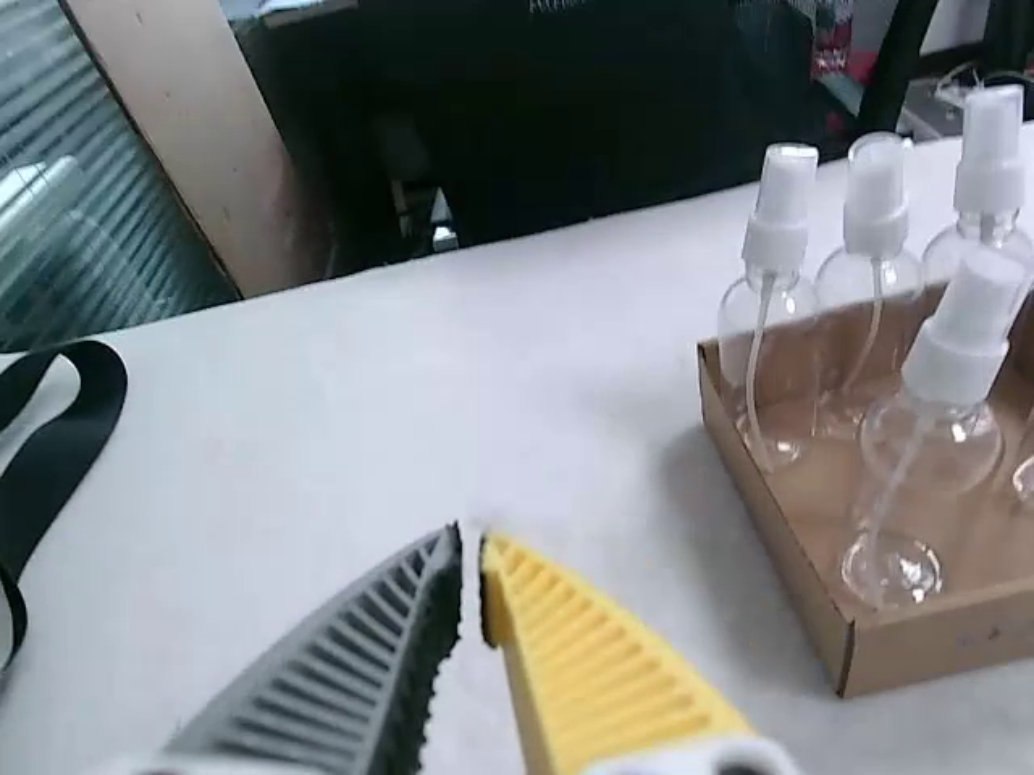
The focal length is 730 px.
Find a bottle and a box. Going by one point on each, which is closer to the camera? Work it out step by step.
Bottle: pixel (769, 297), depth ~ 28.5 cm
Box: pixel (978, 625), depth ~ 23.3 cm
Comparison: 23.3 < 28.5
Closer to the camera: box
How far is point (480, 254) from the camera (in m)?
0.551
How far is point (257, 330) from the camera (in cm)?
54.5
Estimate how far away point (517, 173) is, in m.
0.714
